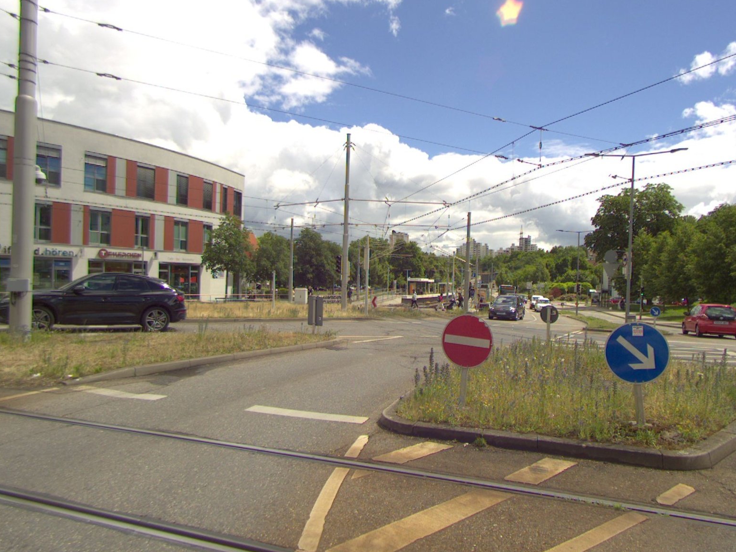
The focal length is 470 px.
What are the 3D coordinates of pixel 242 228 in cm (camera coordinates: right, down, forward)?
(-1168, -425, 4373)

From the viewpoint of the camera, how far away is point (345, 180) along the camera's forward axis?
29205mm

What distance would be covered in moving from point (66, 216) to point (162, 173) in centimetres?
864

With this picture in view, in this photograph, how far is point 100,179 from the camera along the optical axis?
121 ft

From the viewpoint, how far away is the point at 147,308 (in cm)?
1355

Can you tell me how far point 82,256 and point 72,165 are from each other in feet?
21.5

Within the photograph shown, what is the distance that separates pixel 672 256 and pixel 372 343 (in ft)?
149

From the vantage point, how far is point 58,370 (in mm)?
7286

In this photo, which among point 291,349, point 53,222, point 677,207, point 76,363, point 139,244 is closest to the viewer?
point 76,363

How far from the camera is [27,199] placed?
9.33 metres

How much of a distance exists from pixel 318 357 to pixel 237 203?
43720 mm

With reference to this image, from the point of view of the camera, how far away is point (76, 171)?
35.5m

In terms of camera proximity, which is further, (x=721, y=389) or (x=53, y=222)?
(x=53, y=222)

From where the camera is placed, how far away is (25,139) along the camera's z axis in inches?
364

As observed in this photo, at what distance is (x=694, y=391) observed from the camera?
5930 millimetres

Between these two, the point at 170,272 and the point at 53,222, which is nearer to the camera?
the point at 53,222

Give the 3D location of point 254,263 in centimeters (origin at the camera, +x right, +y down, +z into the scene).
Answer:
(-1254, -133, 5181)

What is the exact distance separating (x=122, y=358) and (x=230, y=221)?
3682cm

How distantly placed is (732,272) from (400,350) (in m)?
37.8

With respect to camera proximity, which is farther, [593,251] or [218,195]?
[593,251]

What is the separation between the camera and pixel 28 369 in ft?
24.3

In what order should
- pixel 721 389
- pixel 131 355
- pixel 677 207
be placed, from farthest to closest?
pixel 677 207, pixel 131 355, pixel 721 389

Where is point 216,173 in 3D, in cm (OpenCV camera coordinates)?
(-1515, -983, 4696)
